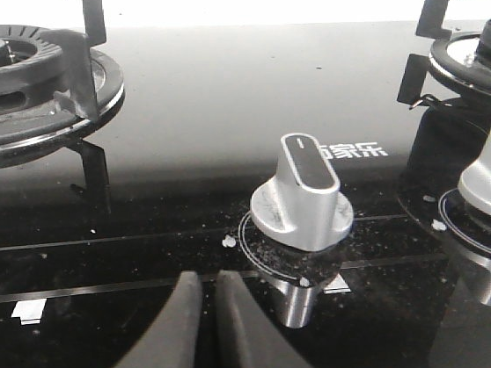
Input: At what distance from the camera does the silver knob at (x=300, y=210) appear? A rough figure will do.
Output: 16 centimeters
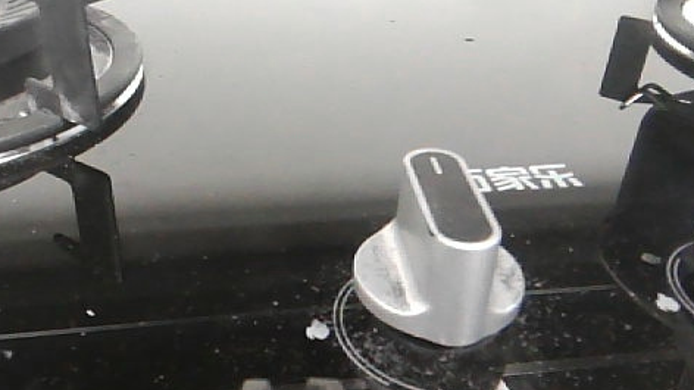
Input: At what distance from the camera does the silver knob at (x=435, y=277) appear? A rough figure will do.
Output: 16 centimeters
